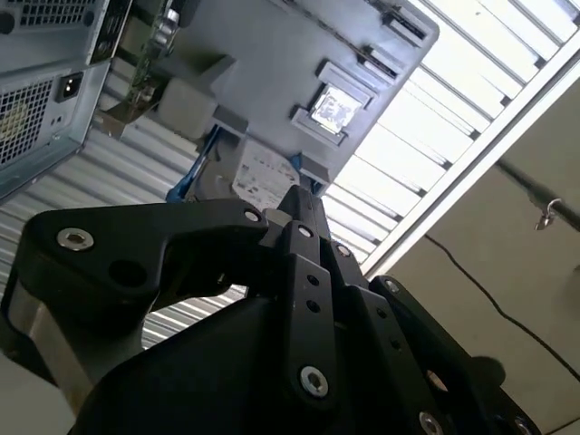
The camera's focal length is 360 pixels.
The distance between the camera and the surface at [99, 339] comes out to 6.6 centimeters.
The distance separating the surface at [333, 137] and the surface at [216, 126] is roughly 11.3 centimeters.
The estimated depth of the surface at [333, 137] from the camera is 34.9 centimeters.
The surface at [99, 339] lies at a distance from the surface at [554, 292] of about 190.1 centimeters.
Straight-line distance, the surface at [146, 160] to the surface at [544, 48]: 39.9 centimeters.
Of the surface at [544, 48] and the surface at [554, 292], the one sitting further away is the surface at [554, 292].
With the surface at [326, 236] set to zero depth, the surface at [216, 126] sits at 19.4 centimeters.
